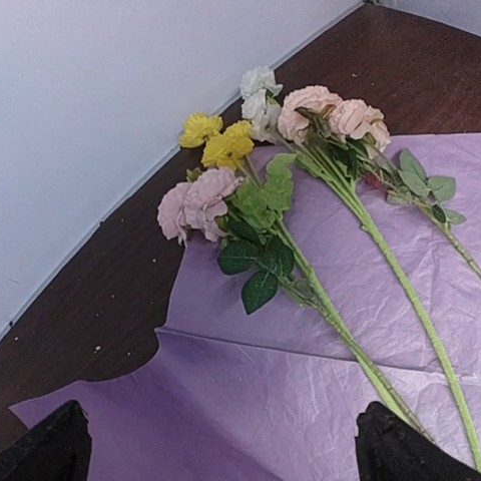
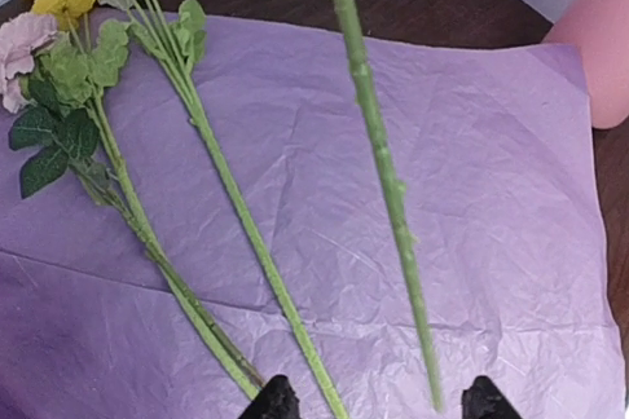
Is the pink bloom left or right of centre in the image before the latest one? right
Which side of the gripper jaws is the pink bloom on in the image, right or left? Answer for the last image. left
